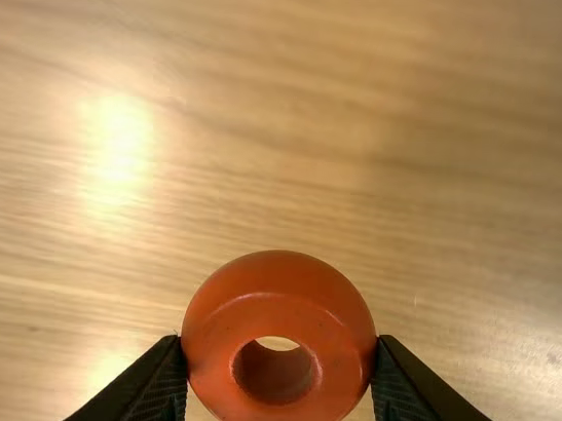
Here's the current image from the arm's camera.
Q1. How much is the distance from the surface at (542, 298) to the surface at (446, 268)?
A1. 48 mm.

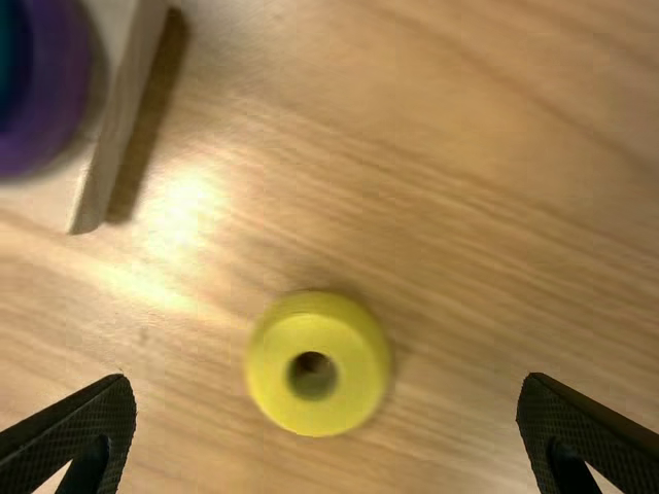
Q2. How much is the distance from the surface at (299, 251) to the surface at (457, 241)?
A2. 55 mm.

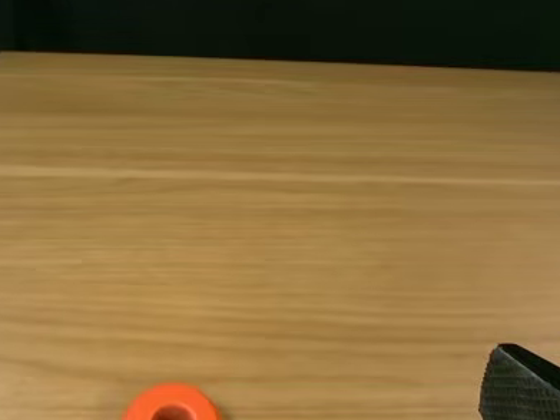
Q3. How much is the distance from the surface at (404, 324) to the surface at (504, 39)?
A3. 519 mm.

